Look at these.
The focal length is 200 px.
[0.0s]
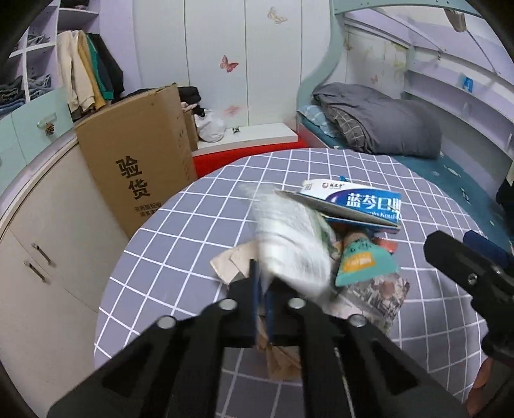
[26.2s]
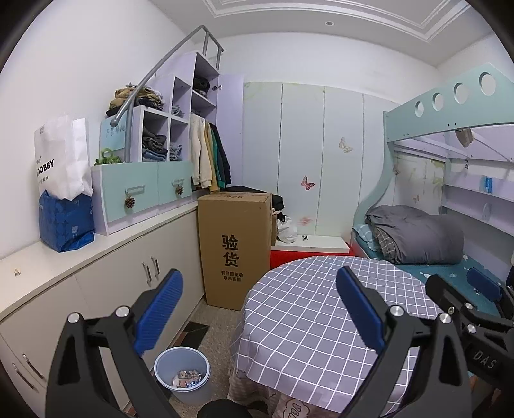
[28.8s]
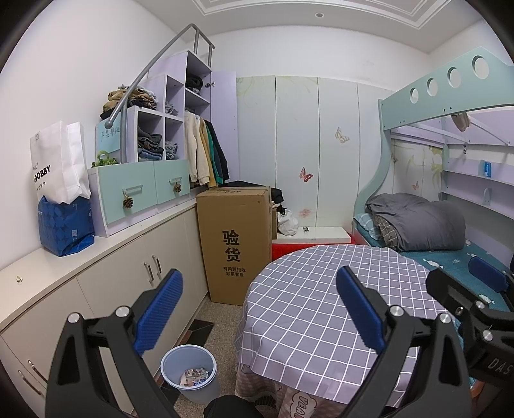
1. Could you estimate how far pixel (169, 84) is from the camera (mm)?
1048 millimeters
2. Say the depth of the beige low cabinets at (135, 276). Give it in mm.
684 millimeters
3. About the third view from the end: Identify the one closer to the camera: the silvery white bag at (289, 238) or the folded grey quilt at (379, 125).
The silvery white bag
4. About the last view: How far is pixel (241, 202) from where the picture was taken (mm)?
1158 millimeters
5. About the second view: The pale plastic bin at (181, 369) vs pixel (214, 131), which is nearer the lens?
The pale plastic bin at (181, 369)
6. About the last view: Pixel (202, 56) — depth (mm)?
1537 millimeters
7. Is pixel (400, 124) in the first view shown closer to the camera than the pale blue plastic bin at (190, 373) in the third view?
No
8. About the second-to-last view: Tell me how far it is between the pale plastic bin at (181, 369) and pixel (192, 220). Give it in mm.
901 millimeters
